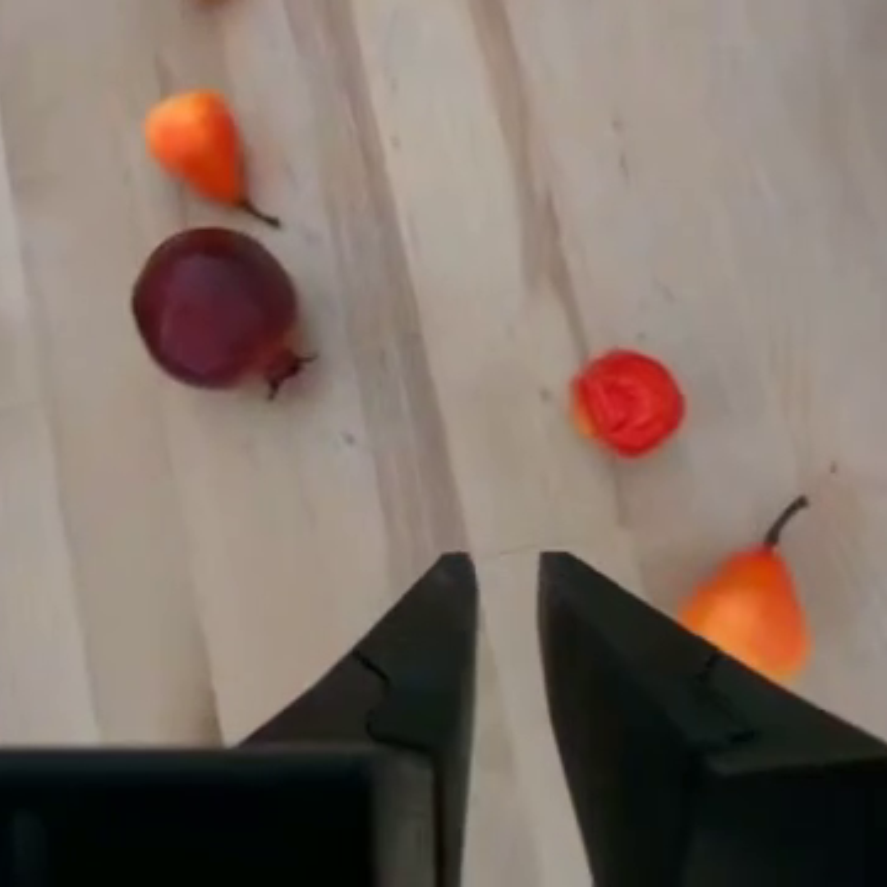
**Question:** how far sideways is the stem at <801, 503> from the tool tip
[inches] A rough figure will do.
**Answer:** Right by 4 inches.

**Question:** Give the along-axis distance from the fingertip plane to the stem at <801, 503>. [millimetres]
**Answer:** 98 millimetres.

